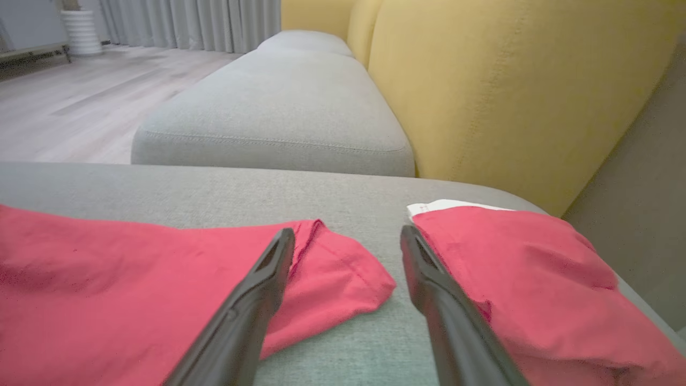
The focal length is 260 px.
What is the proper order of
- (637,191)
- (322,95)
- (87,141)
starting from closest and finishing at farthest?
1. (637,191)
2. (322,95)
3. (87,141)

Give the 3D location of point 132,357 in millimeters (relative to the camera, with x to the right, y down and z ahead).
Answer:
(-97, 66, 117)

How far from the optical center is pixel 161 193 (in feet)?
0.813

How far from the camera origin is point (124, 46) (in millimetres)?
2771

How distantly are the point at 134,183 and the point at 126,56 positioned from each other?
10.472ft

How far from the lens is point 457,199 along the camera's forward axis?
0.323 meters

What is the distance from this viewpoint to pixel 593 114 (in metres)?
0.393

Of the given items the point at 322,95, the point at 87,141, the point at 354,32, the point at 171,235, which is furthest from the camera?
the point at 354,32

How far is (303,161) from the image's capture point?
0.482 metres

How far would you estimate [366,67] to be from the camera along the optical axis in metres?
1.357

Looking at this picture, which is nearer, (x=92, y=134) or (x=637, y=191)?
(x=637, y=191)

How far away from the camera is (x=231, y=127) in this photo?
1.564ft

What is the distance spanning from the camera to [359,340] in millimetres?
155

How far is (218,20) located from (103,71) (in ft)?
4.682

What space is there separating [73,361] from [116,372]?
19 millimetres

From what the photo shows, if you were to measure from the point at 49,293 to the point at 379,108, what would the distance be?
65.2 cm

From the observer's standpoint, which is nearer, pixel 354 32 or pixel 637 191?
pixel 637 191

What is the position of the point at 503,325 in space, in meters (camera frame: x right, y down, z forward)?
(0.081, 0.056, 0.132)

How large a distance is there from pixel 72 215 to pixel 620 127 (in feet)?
2.344

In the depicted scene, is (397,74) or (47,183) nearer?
(47,183)

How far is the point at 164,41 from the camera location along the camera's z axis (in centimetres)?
288.0

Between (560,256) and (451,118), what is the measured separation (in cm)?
33.5

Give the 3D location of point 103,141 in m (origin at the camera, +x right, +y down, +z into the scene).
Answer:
(-1.019, -0.309, 1.082)
